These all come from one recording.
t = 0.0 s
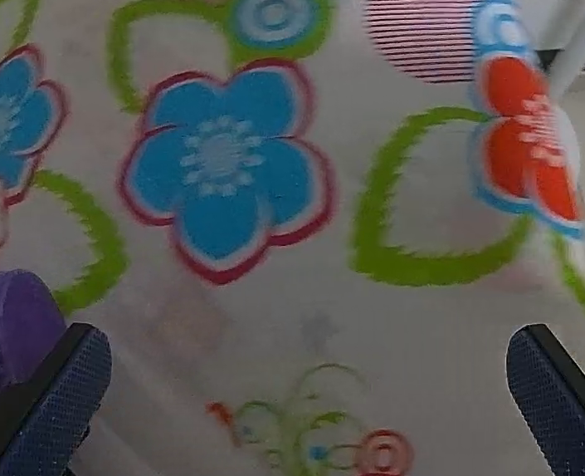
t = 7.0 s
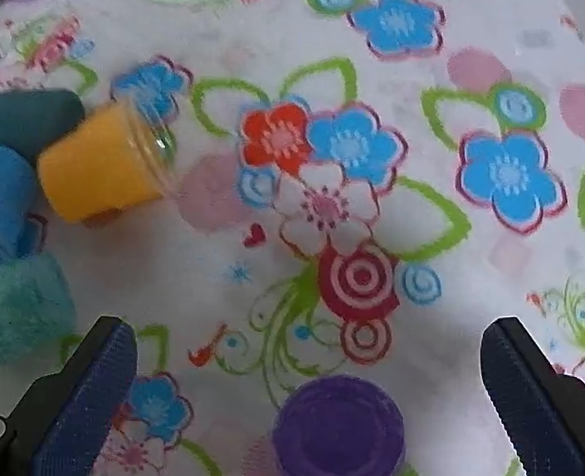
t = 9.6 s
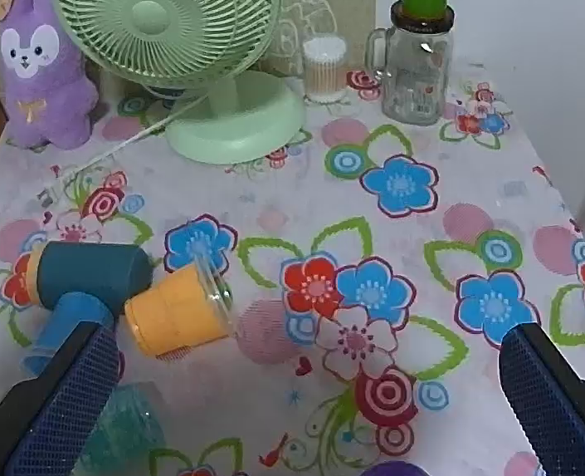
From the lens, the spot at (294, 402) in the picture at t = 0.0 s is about 6 in away.
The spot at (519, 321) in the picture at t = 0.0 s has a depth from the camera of 6 in.
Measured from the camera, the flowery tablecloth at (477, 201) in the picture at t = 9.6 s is 20 in away.
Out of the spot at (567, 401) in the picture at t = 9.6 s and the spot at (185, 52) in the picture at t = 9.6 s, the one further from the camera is the spot at (185, 52) in the picture at t = 9.6 s.
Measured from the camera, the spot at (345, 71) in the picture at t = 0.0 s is 7 in away.
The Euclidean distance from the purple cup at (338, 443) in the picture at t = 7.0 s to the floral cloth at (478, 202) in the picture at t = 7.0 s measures 8 in.
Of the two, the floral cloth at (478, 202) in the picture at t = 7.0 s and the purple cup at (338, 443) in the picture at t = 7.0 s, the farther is the floral cloth.
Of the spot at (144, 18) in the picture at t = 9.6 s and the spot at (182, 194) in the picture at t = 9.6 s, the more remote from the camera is the spot at (182, 194) in the picture at t = 9.6 s.
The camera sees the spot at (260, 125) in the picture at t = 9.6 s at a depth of 23 in.
